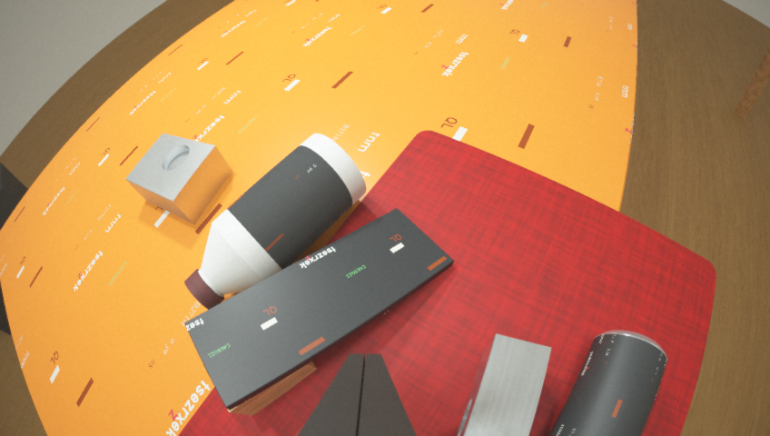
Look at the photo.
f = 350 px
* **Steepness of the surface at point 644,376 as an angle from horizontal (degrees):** 7 degrees
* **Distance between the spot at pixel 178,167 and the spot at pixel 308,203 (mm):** 163 mm
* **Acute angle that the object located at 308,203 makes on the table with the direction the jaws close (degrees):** 47 degrees
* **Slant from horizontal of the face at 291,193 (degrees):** 27 degrees
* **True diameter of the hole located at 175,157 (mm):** 34 mm
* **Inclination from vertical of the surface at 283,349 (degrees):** 74 degrees
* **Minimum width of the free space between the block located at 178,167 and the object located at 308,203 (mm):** 66 mm
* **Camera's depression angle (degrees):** 56 degrees
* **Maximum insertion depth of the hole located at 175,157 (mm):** 9 mm
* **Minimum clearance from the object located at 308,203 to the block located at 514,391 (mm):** 137 mm
